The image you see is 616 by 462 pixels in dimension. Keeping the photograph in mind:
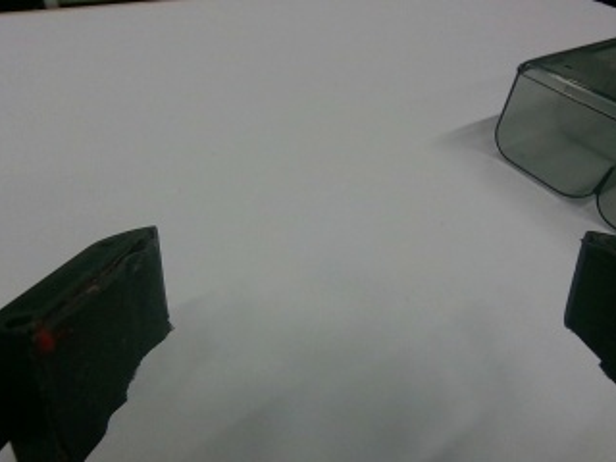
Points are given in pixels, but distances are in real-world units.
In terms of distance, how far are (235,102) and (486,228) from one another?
0.519ft

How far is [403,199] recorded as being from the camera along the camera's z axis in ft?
0.643

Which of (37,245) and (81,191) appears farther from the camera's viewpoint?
(81,191)

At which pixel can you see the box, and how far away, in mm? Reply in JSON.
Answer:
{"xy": [613, 145], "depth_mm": 176}

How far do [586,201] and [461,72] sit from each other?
0.154 metres

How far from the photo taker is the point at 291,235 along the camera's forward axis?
17.5 centimetres

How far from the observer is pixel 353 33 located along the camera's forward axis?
0.352 meters

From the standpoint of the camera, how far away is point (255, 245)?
0.556 feet

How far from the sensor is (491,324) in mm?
149

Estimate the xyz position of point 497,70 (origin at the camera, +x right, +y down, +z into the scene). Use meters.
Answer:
(0.149, -0.126, 0.320)

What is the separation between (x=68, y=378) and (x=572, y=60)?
0.869 ft

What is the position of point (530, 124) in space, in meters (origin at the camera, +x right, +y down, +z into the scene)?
(0.112, -0.054, 0.204)

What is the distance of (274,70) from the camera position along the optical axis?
288 mm

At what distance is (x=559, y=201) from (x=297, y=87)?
0.169m

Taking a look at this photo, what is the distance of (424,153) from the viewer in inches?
8.90

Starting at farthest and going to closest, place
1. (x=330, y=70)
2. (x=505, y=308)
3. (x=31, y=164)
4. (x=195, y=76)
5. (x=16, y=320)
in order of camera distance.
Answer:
(x=330, y=70) > (x=195, y=76) > (x=31, y=164) > (x=505, y=308) > (x=16, y=320)

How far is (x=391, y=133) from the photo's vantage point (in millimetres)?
238

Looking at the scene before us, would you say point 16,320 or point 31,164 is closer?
point 16,320
